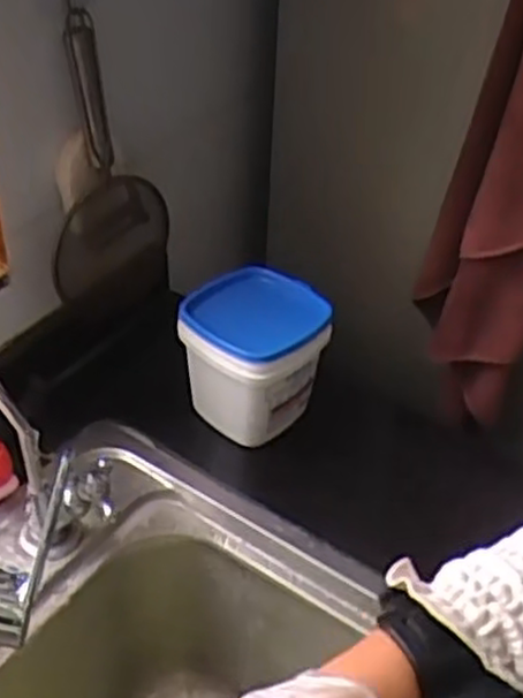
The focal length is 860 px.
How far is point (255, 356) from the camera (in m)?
0.596
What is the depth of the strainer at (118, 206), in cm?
63.8
